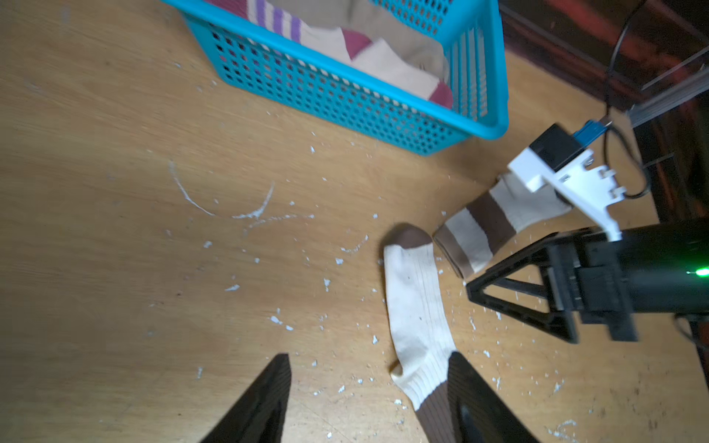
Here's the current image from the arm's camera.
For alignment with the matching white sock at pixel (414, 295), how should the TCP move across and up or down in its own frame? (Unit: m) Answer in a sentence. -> Move the gripper 0.064 m right and 0.116 m down.
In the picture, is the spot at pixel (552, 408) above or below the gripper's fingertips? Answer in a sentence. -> The spot at pixel (552, 408) appears below the gripper's fingertips in the picture.
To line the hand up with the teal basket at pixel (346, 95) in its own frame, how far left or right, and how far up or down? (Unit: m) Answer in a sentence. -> Aligning the claw with the teal basket at pixel (346, 95) in the gripper's own frame takes 0.014 m left and 0.082 m up.
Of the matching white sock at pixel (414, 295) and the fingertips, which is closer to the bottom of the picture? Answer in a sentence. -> The fingertips are nearer the bottom of the picture than the matching white sock at pixel (414, 295).
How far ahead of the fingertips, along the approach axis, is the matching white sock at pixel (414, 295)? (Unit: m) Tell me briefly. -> Approx. 0.161 m.
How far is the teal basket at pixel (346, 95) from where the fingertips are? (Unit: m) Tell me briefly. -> Close to 0.235 m.
